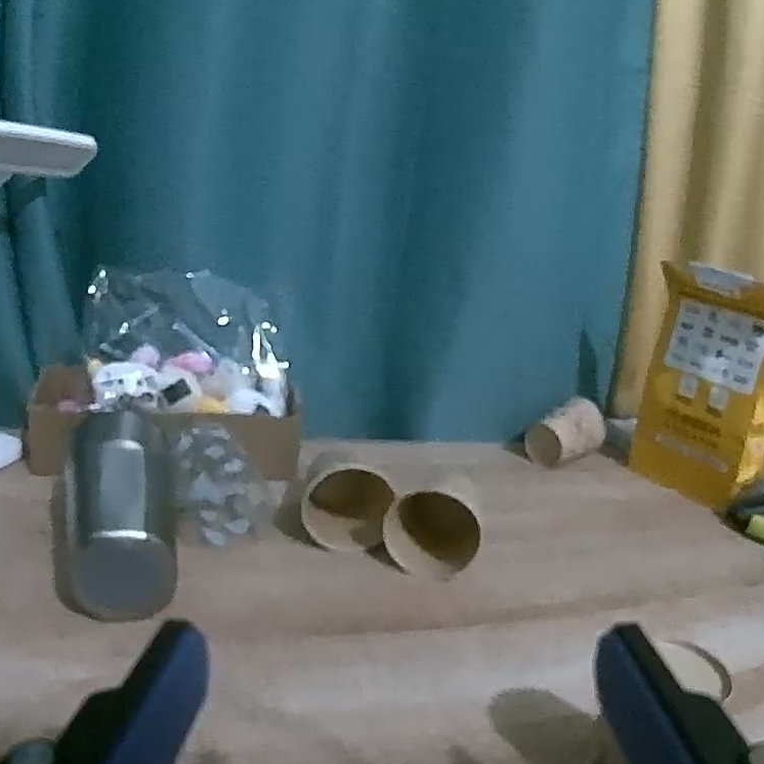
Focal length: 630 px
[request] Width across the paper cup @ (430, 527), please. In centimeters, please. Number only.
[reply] 7.6
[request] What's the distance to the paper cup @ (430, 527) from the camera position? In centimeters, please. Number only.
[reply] 50.9
